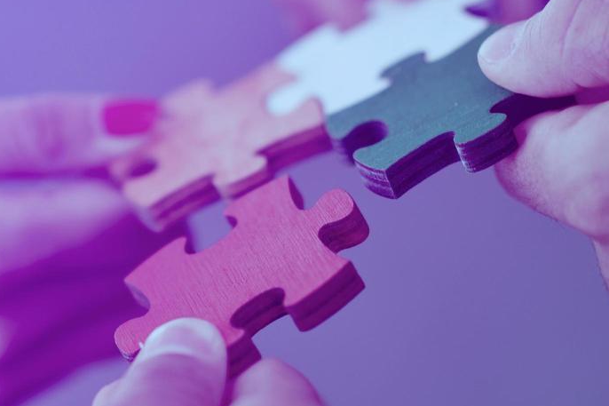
[request] camera-to-pixel 520,268 minus camera-to-white puzzle piece at 378,44 (mm)?
[reply] 47 millimeters
[request] Hey, which is nearer the camera, the coral puzzle piece at 255,271 or pixel 6,324?
[reply] The coral puzzle piece at 255,271
[request] How much is the distance from the coral puzzle piece at 255,271 to the white puzzle piece at 378,44 (mm)?
[reply] 80 millimeters
[request] distance pixel 553,391 and pixel 520,268
(in mm)
[reply] 34 millimeters
